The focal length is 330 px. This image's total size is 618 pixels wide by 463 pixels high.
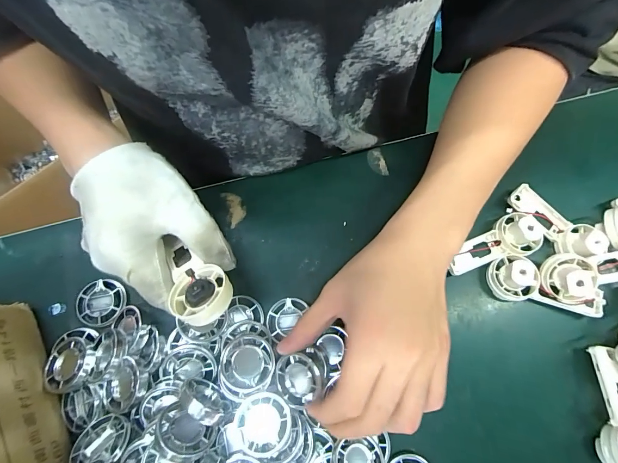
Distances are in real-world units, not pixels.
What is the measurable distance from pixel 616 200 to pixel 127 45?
1.372ft

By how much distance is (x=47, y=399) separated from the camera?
25.2 centimetres

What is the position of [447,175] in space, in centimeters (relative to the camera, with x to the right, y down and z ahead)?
(10.4, -4.2, 24.5)

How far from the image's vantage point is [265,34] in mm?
204

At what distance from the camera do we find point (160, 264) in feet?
0.734

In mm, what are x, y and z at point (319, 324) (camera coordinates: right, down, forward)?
(7, 65, 235)

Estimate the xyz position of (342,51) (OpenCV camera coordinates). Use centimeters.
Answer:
(2.3, -12.4, 22.8)

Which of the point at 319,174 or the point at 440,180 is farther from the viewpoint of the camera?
the point at 319,174

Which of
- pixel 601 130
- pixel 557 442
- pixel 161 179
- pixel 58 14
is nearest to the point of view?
pixel 58 14

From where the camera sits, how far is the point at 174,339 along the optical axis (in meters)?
0.266

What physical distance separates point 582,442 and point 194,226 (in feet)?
1.113

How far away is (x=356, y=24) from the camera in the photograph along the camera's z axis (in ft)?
0.658

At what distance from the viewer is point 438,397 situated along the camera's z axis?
0.699 ft

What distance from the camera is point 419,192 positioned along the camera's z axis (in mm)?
247

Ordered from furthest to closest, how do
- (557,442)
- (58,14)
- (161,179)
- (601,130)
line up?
(601,130)
(557,442)
(161,179)
(58,14)

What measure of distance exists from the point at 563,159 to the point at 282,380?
341mm

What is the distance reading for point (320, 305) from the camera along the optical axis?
240mm

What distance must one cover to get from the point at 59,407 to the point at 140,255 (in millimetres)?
153

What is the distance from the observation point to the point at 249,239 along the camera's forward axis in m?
0.306

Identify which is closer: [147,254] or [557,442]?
[147,254]

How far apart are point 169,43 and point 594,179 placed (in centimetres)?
39.1

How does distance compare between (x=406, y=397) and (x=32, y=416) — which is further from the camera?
(x=32, y=416)

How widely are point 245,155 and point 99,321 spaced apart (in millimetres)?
186
